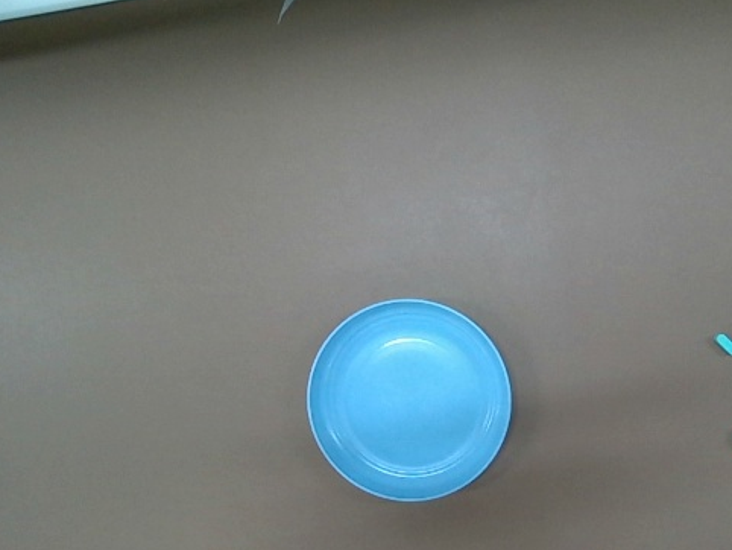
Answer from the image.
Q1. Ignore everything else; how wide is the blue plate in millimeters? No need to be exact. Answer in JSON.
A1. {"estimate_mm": 196}

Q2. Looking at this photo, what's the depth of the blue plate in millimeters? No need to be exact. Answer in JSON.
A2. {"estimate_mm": 584}

